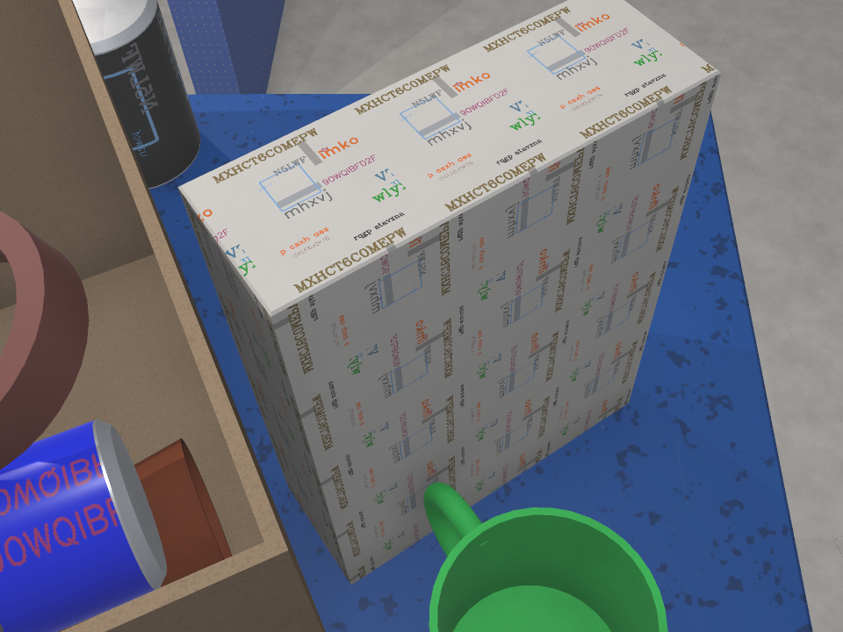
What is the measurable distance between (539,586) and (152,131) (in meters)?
0.33

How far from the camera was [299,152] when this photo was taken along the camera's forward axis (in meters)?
0.29

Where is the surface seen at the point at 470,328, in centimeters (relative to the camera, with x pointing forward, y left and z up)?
(32.1, -1.7, -0.4)

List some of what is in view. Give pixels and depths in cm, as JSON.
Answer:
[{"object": "box", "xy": [456, 264], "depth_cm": 28.8}]

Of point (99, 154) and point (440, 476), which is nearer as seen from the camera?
point (440, 476)

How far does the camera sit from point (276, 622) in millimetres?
235

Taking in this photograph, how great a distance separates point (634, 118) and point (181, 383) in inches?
11.52

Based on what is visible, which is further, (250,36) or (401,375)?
(250,36)

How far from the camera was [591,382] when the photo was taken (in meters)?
0.42

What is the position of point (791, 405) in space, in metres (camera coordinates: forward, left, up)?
(1.440, -0.570, -0.137)

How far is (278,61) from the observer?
6.422ft

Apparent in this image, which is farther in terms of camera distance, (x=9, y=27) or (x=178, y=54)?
(x=178, y=54)

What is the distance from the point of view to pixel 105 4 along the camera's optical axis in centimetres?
50.2

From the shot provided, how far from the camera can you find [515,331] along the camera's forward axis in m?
0.34

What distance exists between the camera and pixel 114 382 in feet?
1.61

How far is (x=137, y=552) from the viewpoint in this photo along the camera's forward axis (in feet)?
1.03

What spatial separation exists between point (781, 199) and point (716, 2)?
0.57 m

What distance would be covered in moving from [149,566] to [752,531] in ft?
0.89
